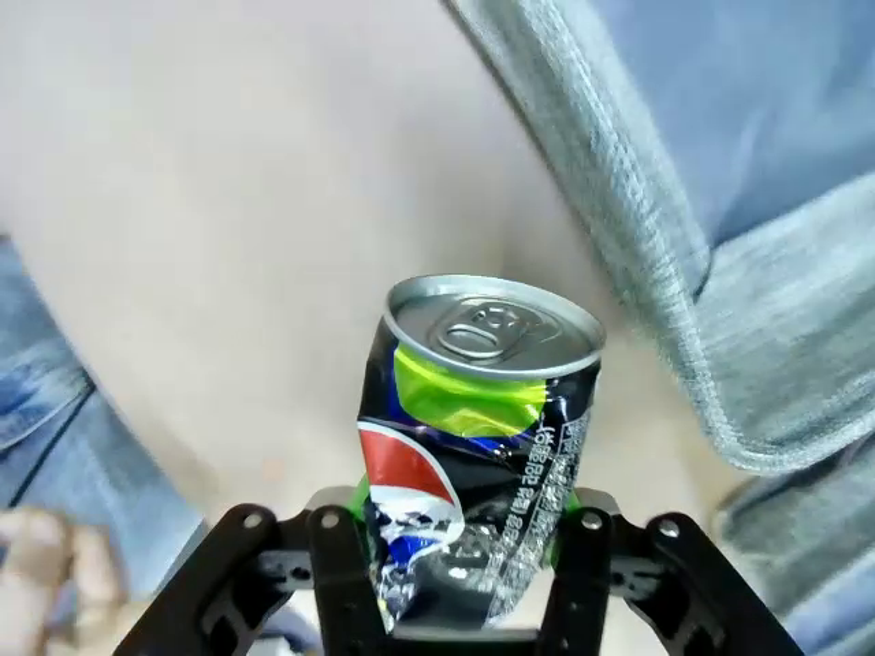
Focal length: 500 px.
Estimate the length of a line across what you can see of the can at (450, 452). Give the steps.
Physical span ≈ 5.0 cm
Edge pixels: (360, 433), (575, 480)
Span in pixels = √((575 - 360)² + (480 - 433)²) = 220 px
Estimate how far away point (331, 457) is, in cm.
22.2
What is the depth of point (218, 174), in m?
0.17
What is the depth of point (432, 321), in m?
0.12
